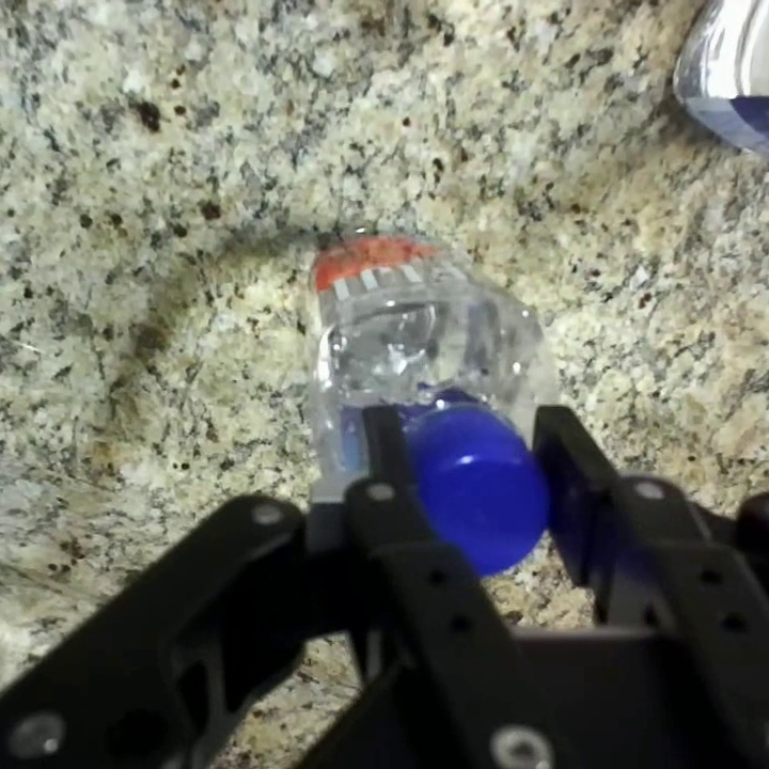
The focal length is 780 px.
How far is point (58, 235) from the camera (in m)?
0.313
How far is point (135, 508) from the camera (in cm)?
34.6
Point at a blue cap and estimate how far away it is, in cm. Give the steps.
Location: (477, 473)
Opposite edges: (442, 409), (518, 561)
Span in the image = √((518 − 442)² + (561 − 409)²) = 170 px
Actual span ≈ 3.4 cm
Depth = focal length × actual span / span in the image = 780 × 3.4 / 170 = 15.6 cm
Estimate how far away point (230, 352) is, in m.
0.330
